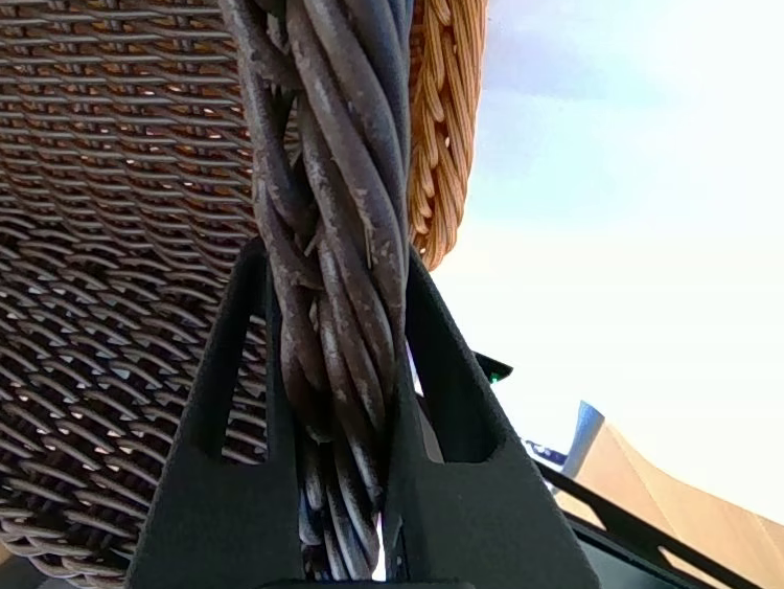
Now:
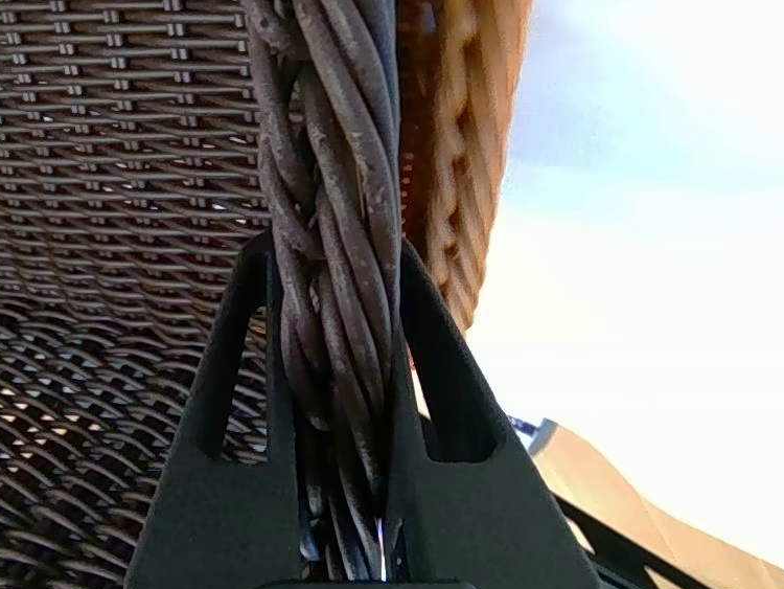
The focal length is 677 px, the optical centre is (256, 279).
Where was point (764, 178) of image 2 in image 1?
[743, 143]
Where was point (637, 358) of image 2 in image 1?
[639, 329]
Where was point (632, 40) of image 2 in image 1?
[614, 21]
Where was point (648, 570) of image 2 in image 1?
[662, 550]
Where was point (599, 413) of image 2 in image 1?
[608, 388]
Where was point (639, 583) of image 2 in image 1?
[654, 560]
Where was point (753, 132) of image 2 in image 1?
[729, 100]
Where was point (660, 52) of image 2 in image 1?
[639, 31]
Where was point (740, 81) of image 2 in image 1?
[713, 53]
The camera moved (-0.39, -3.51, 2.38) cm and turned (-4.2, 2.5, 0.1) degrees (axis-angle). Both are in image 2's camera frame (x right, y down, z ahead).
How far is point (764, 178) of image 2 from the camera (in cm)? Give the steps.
Same point in image 1: (743, 143)
Lens distortion: small
With the camera's turn undone = (743, 143) rotated by (4.2, -2.5, -0.1) degrees = (707, 95)
Shift in y = 95 − 178 = -83 px
Pixels from centre = 95 − 279 = -184 px
Depth = (focal length × move down − pixels from centre × move ahead) / shift = (677 × (-3.51) − (-184) × 2.38) / (-83) = (-2376.27 − (-437.92)) / (-83) = -1938.35 / (-83) = 23.4 cm
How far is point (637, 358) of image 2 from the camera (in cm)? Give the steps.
Same point in image 1: (639, 329)
Lens distortion: small
With the camera's turn undone = (639, 329) rotated by (4.2, -2.5, -0.1) degrees = (600, 278)
Shift in y = 278 − 358 = -80 px
Pixels from centre = 278 − 279 = -1 px
Depth = (focal length × move down − pixels from centre × move ahead) / shift = (677 × (-3.51) − (-1) × 2.38) / (-80) = (-2376.27 − (-2.38)) / (-80) = -2373.89 / (-80) = 29.7 cm
